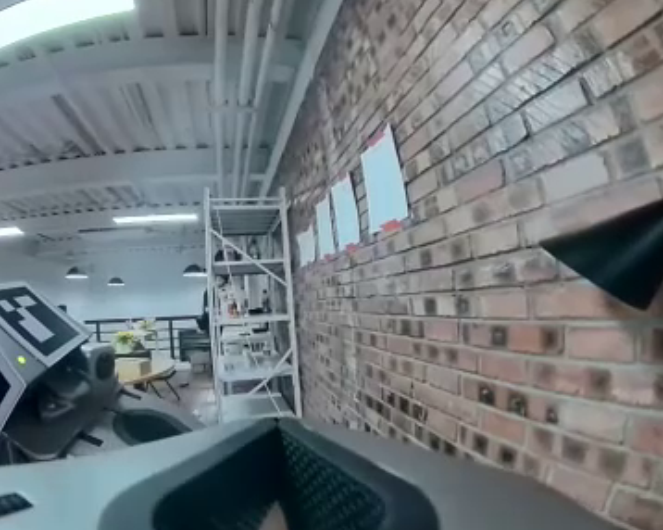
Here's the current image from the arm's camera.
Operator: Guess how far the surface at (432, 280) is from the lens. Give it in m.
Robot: 0.70 m
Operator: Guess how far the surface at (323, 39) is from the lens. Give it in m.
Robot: 1.23 m
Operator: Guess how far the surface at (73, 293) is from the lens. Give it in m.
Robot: 3.15 m
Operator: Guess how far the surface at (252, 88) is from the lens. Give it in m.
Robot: 1.71 m
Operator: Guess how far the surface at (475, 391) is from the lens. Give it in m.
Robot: 0.56 m
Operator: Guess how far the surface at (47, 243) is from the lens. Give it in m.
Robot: 3.01 m
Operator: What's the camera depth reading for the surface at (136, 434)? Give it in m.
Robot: 0.13 m
